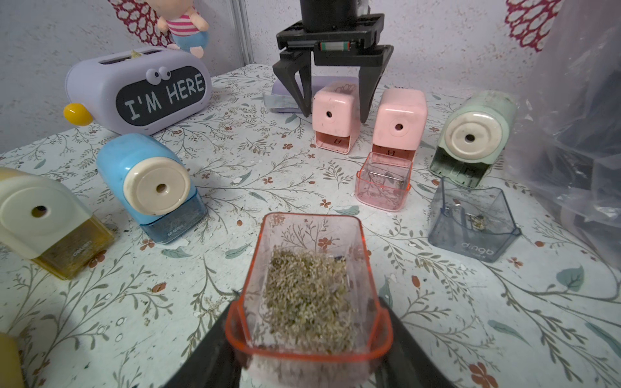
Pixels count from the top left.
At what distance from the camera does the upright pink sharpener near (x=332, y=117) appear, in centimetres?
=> The camera is 28.0 cm from the upright pink sharpener near (x=332, y=117).
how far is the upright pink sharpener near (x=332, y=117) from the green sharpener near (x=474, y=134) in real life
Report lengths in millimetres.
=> That's roughly 153 mm.
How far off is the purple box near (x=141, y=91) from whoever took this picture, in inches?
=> Somewhere near 13.5 in.
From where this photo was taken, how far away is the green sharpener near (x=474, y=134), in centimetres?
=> It's roughly 21.6 cm from the lens.
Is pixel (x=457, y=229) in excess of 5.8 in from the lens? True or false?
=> True.
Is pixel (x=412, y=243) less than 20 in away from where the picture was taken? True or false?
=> True.
